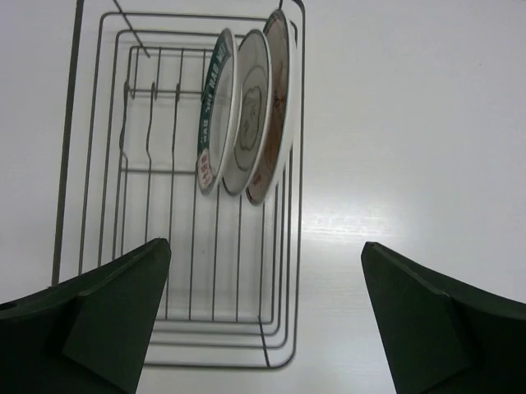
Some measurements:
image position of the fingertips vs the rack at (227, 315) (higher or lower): higher
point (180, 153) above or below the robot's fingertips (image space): above
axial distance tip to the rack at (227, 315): 88 mm
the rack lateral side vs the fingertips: left
